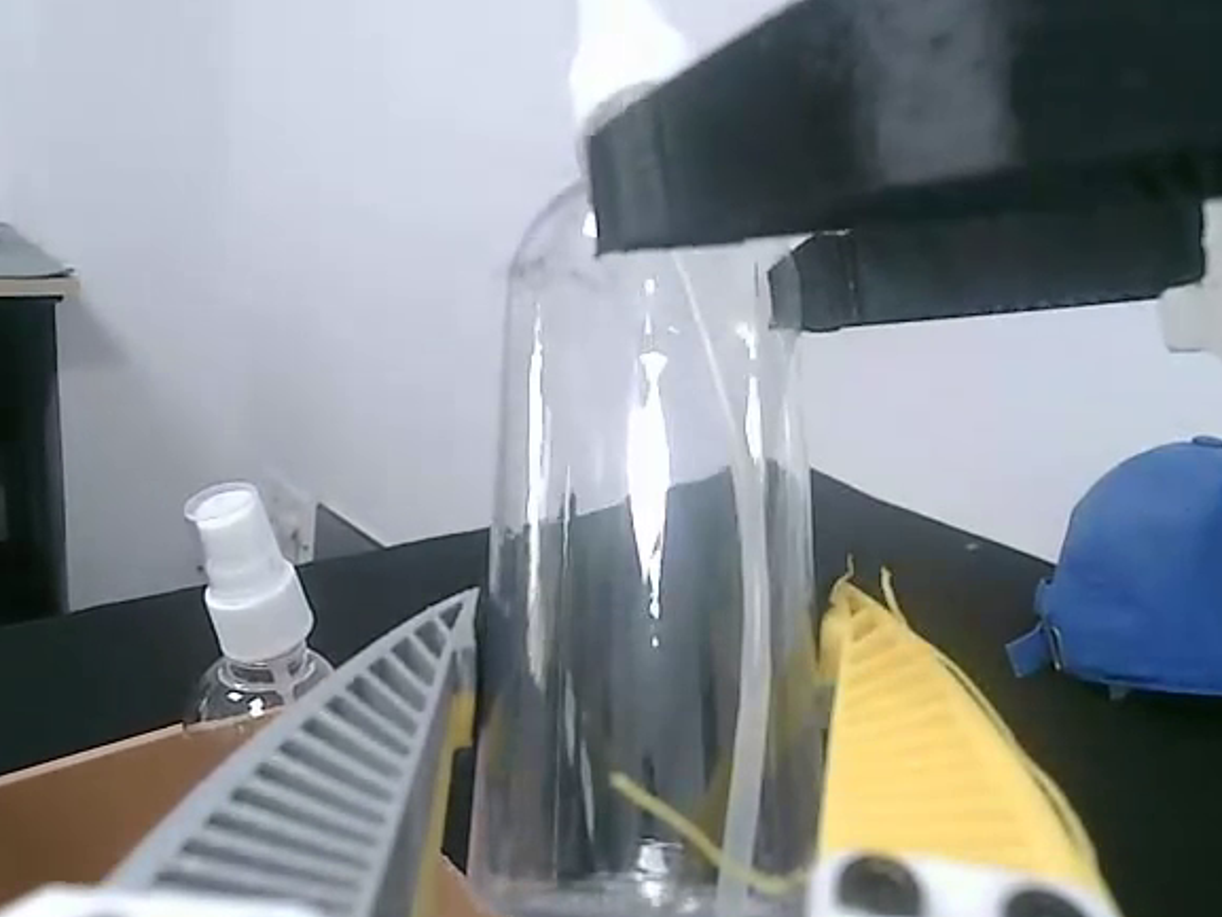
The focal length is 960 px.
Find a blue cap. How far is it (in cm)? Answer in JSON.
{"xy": [1172, 594], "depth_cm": 47.3}
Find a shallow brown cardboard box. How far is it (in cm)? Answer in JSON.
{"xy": [62, 820], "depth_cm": 27.0}
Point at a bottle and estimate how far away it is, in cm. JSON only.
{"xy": [265, 668], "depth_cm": 21.8}
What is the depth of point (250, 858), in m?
0.083
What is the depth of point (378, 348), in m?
1.308
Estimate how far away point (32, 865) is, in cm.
27.0
